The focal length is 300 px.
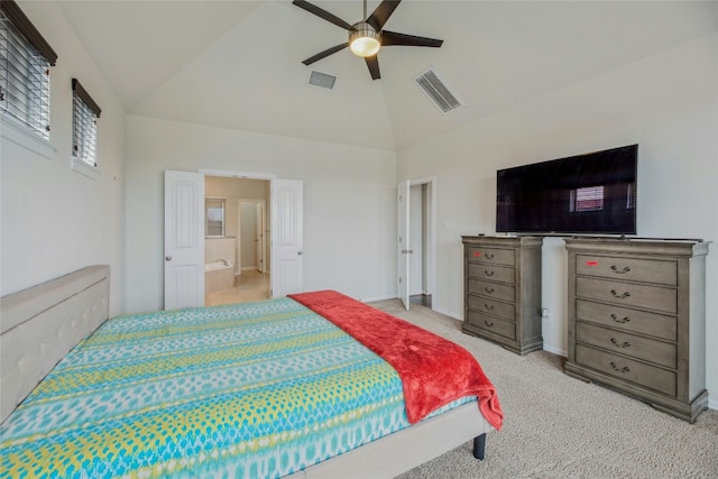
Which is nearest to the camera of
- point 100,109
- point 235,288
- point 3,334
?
point 3,334

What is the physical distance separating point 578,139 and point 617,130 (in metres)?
0.31

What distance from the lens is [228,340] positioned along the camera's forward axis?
1852 millimetres

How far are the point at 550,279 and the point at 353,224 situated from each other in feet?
10.00

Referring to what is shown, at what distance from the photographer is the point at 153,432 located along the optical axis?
103cm

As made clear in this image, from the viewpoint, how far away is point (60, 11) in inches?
75.4

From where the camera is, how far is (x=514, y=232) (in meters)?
3.47

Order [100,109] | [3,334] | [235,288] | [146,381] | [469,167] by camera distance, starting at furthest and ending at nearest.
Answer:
1. [235,288]
2. [469,167]
3. [100,109]
4. [146,381]
5. [3,334]

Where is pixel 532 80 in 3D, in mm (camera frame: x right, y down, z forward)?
(1811, -1665, 3164)

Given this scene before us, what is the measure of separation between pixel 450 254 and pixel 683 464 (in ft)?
9.92

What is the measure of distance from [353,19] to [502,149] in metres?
2.24

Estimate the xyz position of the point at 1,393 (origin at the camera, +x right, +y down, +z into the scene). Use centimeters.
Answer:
(-129, 56, 109)

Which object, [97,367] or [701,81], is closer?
[97,367]

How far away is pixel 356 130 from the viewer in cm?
495

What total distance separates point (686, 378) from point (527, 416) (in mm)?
1100

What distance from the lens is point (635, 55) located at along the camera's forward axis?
2.55 metres

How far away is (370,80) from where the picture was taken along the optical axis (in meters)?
4.13

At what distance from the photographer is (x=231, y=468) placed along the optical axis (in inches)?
42.2

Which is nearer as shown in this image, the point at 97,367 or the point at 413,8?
the point at 97,367

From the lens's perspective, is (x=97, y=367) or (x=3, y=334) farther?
(x=97, y=367)

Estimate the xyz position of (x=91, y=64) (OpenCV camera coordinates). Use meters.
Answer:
(-2.21, -1.45, 2.51)

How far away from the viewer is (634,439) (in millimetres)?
1913

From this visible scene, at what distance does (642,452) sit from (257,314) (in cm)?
264
